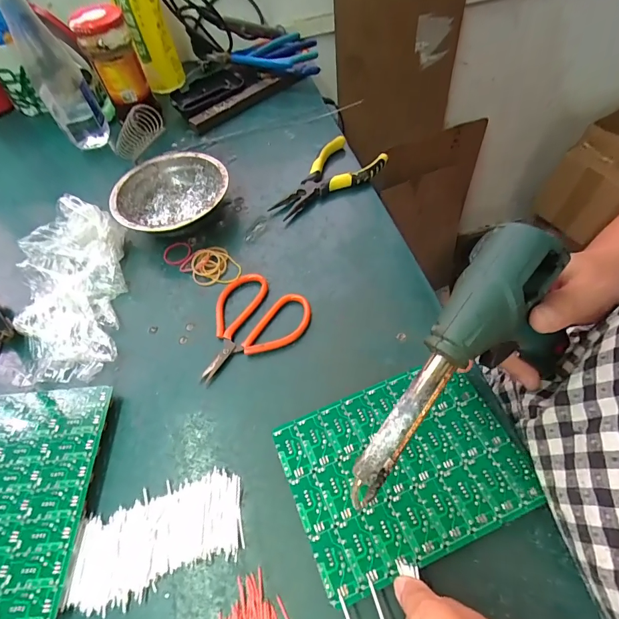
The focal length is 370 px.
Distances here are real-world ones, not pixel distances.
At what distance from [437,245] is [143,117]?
0.873 metres

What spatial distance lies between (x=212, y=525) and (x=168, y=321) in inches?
7.28

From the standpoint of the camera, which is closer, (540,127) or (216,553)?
(216,553)

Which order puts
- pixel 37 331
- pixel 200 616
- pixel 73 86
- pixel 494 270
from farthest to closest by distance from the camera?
1. pixel 73 86
2. pixel 37 331
3. pixel 200 616
4. pixel 494 270

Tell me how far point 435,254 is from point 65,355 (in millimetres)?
978

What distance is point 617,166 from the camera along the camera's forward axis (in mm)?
721

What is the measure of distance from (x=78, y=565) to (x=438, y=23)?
744 mm

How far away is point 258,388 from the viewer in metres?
0.309

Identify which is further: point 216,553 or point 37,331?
point 37,331

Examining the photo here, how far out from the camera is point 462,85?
691mm

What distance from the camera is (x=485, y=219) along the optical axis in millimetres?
1070

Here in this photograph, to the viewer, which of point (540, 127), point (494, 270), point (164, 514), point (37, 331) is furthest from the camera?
point (540, 127)

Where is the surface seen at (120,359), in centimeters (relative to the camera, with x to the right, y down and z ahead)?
(-17.0, 4.6, 33.6)

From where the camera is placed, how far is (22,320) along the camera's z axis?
354mm

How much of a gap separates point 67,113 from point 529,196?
1.075 m

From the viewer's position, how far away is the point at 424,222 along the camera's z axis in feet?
3.215

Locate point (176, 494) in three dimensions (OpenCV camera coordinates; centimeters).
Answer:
(-9.7, 13.4, 27.0)

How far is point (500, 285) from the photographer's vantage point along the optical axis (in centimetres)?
20.2

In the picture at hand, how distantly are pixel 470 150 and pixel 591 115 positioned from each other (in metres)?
0.329

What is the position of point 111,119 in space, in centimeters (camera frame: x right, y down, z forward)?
(-28.4, -27.2, 53.6)

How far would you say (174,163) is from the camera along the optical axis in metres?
0.440

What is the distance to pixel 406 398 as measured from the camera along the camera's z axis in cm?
21.4

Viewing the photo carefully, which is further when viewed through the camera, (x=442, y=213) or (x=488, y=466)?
(x=442, y=213)
